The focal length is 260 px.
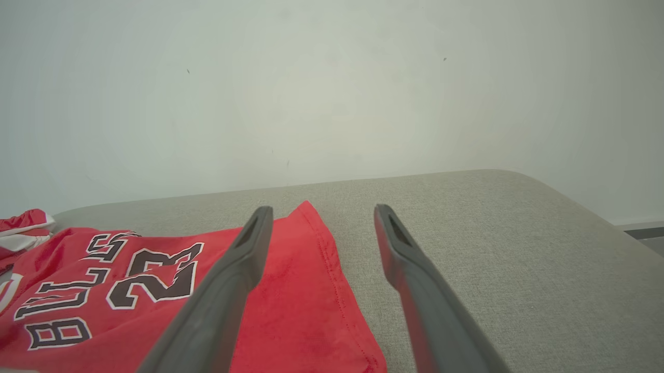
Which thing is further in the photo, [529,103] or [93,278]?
[529,103]

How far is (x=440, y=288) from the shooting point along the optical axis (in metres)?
0.072

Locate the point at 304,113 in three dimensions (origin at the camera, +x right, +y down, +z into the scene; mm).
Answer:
(-66, -219, 598)

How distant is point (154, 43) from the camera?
0.551 metres

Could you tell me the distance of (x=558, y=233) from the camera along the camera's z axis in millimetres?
291

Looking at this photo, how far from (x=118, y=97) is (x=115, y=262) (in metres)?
0.557

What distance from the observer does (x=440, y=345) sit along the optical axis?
0.059 meters

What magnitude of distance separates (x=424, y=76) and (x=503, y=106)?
19.7 centimetres

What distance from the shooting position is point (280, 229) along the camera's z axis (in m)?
0.306

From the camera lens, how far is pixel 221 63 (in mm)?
563

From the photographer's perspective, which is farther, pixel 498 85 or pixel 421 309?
pixel 498 85

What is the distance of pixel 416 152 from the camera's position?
24.47 inches

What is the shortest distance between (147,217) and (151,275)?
234 mm

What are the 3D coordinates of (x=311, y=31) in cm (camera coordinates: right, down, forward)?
(-4.4, -37.0, 52.8)

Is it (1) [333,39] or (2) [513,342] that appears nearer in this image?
(2) [513,342]

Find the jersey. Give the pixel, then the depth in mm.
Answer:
(170, 290), 239 mm

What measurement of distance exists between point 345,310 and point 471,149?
1.823ft

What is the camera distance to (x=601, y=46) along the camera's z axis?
0.494m
